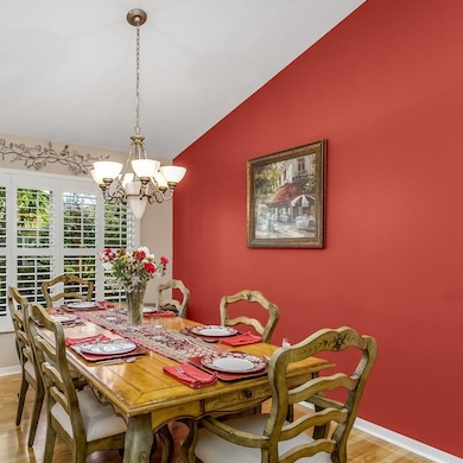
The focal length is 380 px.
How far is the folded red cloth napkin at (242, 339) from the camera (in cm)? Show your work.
Edge pixels: (220, 344), (260, 336)
True size ≈ 24.5 cm
Apparent size = √((260 − 220)² + (344 − 336)²) = 41 px
Distance = focal length × true size ÷ apparent size = 380 × 24.5 ÷ 41 = 227.1 cm
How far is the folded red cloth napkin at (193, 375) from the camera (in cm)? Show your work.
Edge pixels: (166, 366), (212, 385)
True size ≈ 21.0 cm
Apparent size = √((212 − 166)² + (385 − 366)²) = 50 px
Distance = focal length × true size ÷ apparent size = 380 × 21.0 ÷ 50 = 159.6 cm
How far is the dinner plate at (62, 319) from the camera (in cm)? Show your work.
Edge pixels: (52, 319), (78, 318)
True size ≈ 18.7 cm
Apparent size = √((78 − 52)² + (319 − 318)²) = 26 px
Distance = focal length × true size ÷ apparent size = 380 × 18.7 ÷ 26 = 273.3 cm
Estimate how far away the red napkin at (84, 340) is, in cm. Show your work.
Edge pixels: (66, 343), (109, 338)
True size ≈ 25.3 cm
Apparent size = √((109 − 66)² + (343 − 338)²) = 43 px
Distance = focal length × true size ÷ apparent size = 380 × 25.3 ÷ 43 = 223.6 cm
